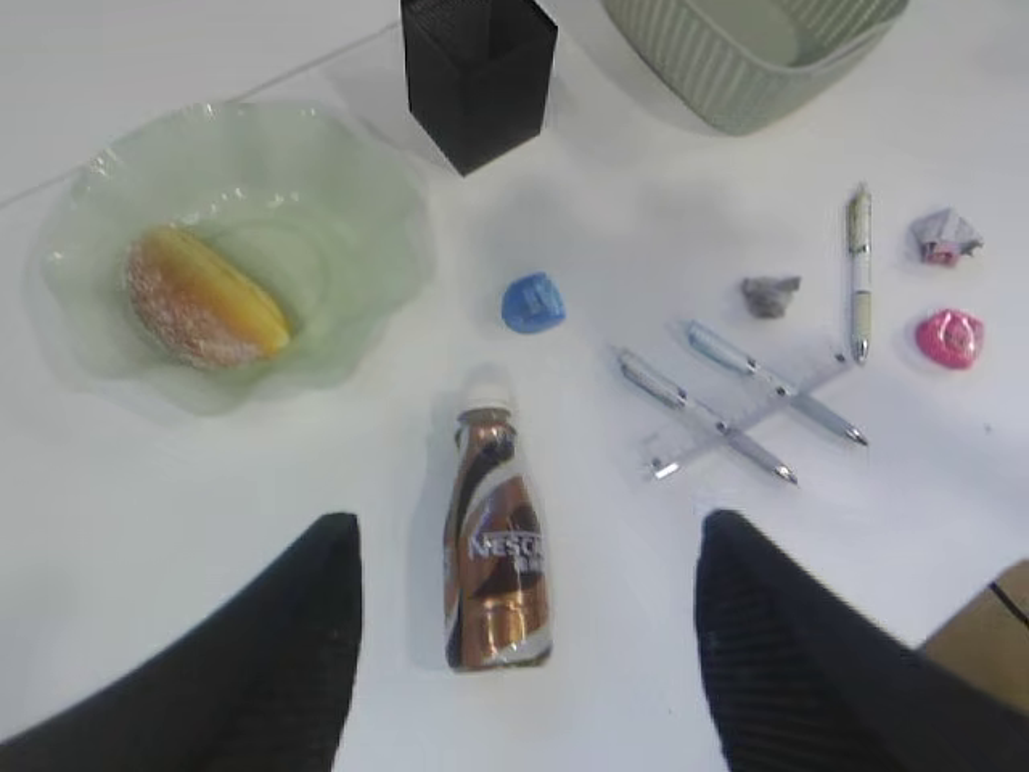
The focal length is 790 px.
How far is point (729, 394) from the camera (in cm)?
52.3
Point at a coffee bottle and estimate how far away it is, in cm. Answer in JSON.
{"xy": [494, 570], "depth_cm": 42.1}
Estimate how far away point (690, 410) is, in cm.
51.5
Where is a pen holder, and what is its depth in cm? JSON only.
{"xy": [479, 108], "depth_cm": 51.6}
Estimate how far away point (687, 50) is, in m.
0.56
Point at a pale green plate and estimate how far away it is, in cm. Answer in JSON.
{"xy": [298, 200], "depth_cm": 54.6}
